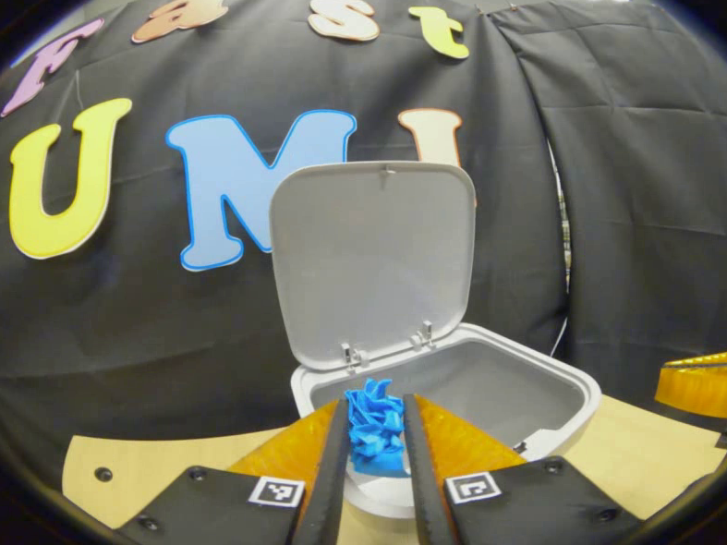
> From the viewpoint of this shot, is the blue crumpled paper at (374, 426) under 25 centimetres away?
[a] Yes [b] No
[a]
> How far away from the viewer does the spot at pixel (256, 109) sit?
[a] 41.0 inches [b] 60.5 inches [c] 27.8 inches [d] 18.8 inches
[d]
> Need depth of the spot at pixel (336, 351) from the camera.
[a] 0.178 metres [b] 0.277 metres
[b]
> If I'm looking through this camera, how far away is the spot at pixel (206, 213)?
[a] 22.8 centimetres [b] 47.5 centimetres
[b]
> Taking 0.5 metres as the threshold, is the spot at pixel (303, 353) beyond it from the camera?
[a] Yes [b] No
[b]
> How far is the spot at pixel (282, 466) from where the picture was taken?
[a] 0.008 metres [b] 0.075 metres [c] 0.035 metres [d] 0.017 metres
[b]
